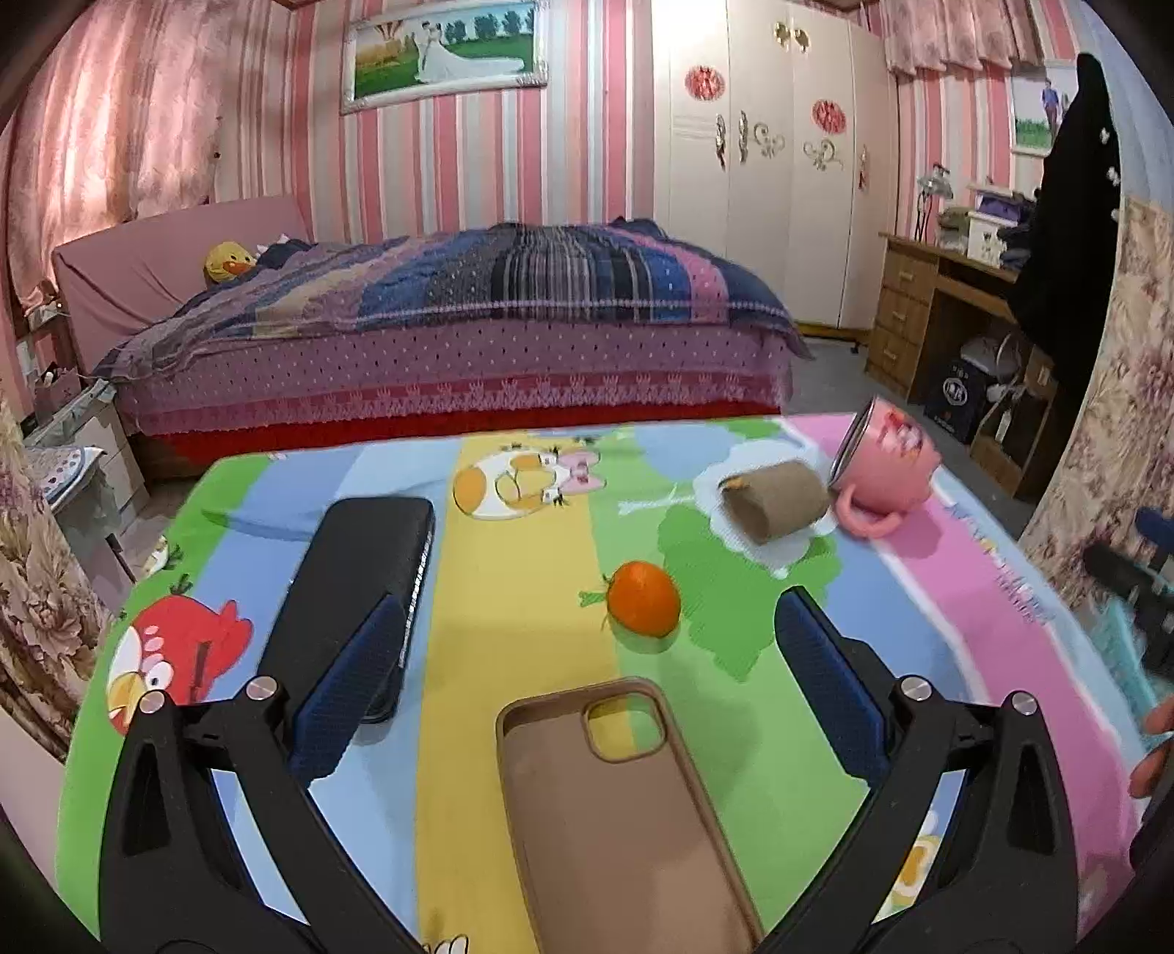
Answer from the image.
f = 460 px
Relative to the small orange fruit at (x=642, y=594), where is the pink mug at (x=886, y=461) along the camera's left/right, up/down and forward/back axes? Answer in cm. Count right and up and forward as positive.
(17.6, 6.7, 4.3)
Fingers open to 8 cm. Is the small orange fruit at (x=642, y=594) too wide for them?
no
